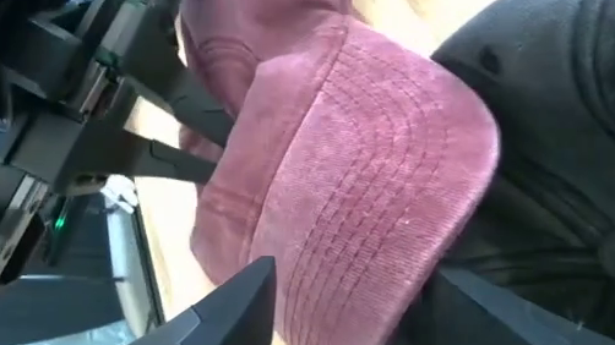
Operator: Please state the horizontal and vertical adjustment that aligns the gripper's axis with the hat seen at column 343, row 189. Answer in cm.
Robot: 0.4 to the left, then 2.1 up
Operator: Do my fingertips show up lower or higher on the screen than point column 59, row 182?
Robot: Lower.
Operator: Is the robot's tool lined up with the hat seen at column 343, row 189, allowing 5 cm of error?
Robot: Yes.
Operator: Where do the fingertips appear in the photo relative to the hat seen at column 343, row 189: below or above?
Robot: Below.
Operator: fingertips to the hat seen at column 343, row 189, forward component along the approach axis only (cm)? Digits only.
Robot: 1.7
